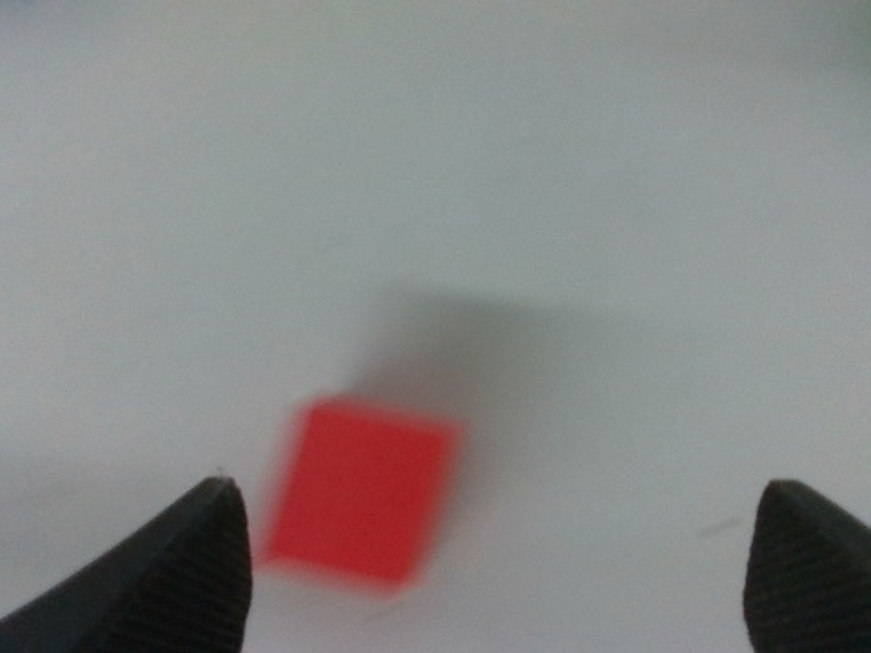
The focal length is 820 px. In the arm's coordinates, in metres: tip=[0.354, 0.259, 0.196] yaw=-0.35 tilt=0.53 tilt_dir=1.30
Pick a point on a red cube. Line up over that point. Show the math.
Red cube: pixel (356, 510)
Where the gripper would land: (495, 496)
Gap right in the image ≈ -0.040 m
Gap up in the image ≈ -0.002 m
Image right, in the arm's axes = (cos(yaw), sin(yaw)) = (cos(-0.35), sin(-0.35)) = (0.939, -0.343)
Image up, in the arm's axes = (-sin(yaw), cos(yaw)) = (0.343, 0.939)
Move = gap right * image right + gap up * image up = -0.040 * (0.939, -0.343) + (-0.002) * (0.343, 0.939) = (-0.038, 0.012) m
New position = tip + move = (0.354, 0.259) + (-0.038, 0.012) = (0.316, 0.271) m
Length of the move = sqrt((-0.038)^2 + 0.012^2) = 0.040 m
Lined up before moving (within 0.02 m)? 0.040 >= 0.02, so no
